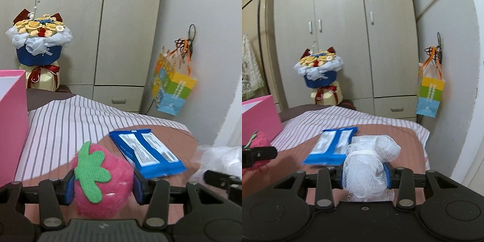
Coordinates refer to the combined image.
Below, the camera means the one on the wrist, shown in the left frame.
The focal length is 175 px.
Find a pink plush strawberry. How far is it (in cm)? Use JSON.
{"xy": [114, 192], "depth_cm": 12.4}
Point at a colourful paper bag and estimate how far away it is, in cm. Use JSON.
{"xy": [173, 91], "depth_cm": 67.7}
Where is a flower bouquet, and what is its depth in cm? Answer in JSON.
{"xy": [38, 47], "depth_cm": 56.8}
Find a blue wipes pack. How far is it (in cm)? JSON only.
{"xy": [145, 152], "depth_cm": 25.5}
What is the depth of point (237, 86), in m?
0.451
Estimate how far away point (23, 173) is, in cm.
22.2
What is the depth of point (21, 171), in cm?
22.5
